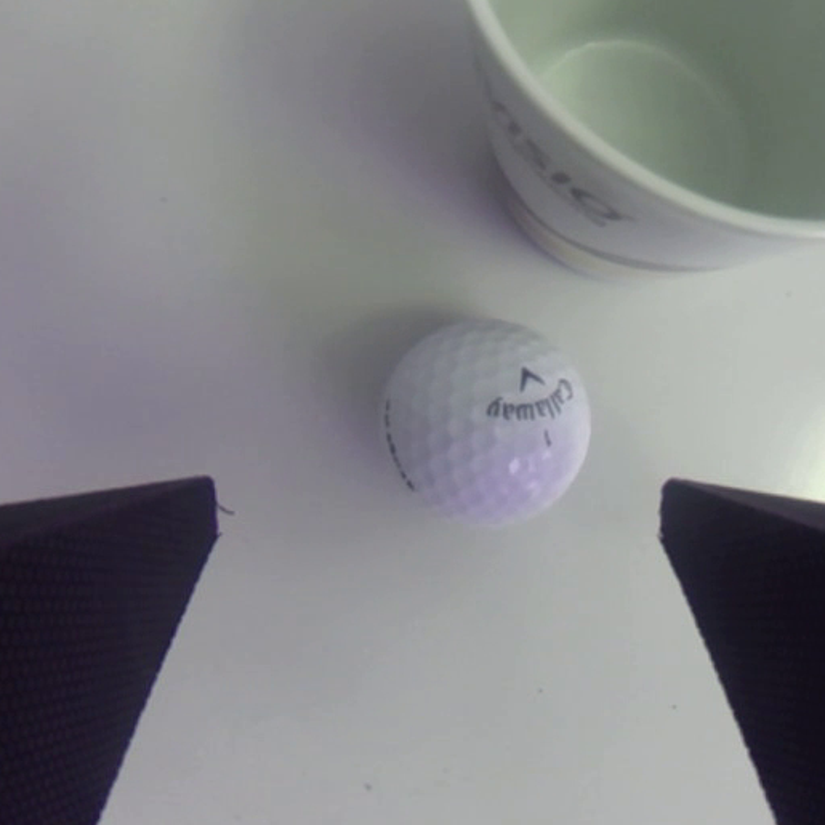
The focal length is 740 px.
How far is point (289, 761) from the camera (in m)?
0.166
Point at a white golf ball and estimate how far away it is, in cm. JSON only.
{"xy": [489, 420], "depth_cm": 13.1}
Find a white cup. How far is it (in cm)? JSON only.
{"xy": [731, 8], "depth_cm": 14.2}
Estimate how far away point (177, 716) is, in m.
0.168
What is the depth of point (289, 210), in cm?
17.9
